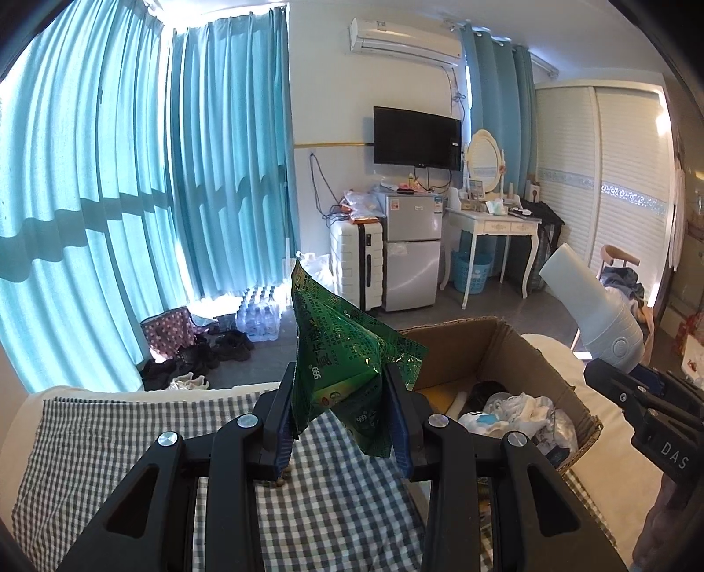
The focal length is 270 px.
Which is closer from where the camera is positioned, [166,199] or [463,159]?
[166,199]

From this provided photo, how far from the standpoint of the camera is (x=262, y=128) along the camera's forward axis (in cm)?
155.6

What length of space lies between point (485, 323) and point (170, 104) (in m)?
2.208

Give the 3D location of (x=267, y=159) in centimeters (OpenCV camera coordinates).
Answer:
(-51.8, -100.0, 167.1)

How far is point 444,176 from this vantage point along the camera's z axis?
1.844 meters

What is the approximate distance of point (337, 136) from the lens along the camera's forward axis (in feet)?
5.318

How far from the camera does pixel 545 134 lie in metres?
1.591

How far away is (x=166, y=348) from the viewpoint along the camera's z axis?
1394 millimetres

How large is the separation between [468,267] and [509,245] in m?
0.765

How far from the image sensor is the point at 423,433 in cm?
7.1

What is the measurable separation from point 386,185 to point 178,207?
1482mm

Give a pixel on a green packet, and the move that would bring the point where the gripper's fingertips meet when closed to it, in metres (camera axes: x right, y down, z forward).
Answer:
(343,348), offset (0.001, -0.018, -0.031)

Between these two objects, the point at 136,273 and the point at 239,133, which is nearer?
the point at 136,273

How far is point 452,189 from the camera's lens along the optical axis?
1.768 m

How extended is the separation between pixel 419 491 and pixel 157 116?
2.194 m

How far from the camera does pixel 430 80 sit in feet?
4.801

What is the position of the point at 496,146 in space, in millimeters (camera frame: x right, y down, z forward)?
(1271, -1265, 1676)

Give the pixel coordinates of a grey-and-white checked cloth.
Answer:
[110,440]

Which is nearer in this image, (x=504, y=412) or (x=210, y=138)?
(x=504, y=412)
